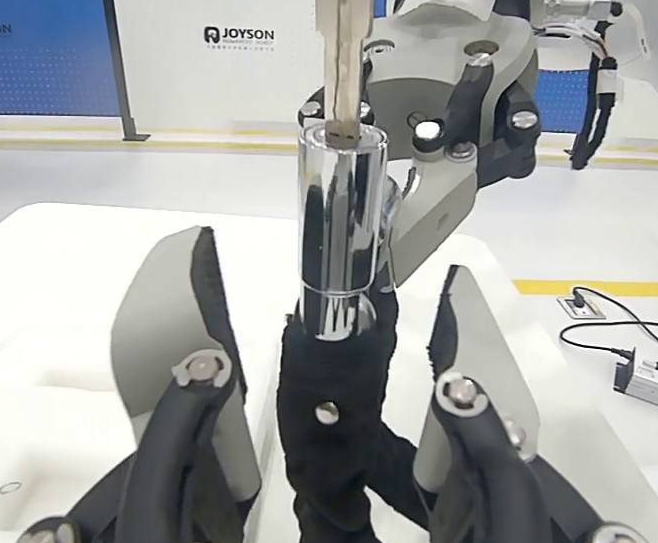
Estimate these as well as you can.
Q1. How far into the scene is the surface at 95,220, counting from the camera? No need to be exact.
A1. The picture puts the surface at 95,220 at a depth of 58 centimeters.

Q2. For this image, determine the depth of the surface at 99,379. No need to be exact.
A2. Measured from the camera, the surface at 99,379 is 31 centimeters away.

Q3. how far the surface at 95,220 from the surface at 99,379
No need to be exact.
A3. The 3D distance between the surface at 95,220 and the surface at 99,379 comes to 33 centimeters.

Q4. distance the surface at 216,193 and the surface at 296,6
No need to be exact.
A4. The estimated distance from the surface at 296,6 to the surface at 216,193 is 119 centimeters.

